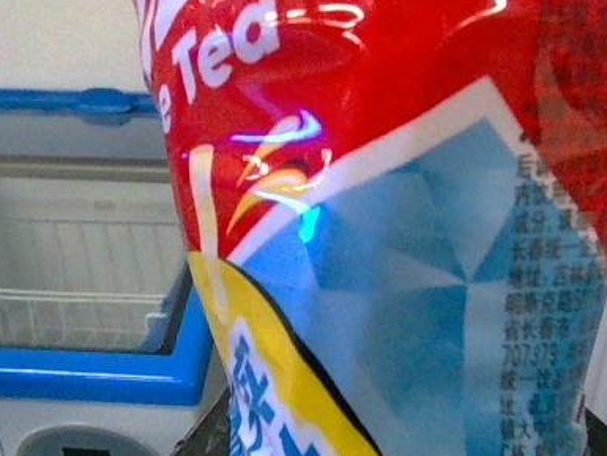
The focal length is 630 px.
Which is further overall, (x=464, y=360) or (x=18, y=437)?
(x=18, y=437)

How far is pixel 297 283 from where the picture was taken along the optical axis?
0.193 feet

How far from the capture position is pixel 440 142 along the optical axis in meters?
0.06

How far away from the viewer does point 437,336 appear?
0.189ft

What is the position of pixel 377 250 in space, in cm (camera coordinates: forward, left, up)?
(5.7, -0.7, -0.2)

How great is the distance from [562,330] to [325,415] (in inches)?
0.96

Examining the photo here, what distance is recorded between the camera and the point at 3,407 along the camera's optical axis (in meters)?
0.50

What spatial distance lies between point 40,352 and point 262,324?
0.49m

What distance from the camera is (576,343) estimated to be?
61 mm

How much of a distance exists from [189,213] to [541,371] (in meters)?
0.04

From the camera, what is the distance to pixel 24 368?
1.591 feet

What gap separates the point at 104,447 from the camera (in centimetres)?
50.5

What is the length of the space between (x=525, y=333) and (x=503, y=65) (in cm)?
2.5

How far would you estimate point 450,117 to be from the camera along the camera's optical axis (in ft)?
0.18

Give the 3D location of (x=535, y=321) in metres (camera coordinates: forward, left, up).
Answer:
(0.059, -0.022, -0.009)

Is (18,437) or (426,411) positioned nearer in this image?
(426,411)

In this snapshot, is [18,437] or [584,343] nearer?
[584,343]

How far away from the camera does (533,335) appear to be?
2.33 inches

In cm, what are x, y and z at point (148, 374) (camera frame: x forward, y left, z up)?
(47.7, 11.6, -11.0)

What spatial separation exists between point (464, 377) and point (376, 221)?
1.7cm
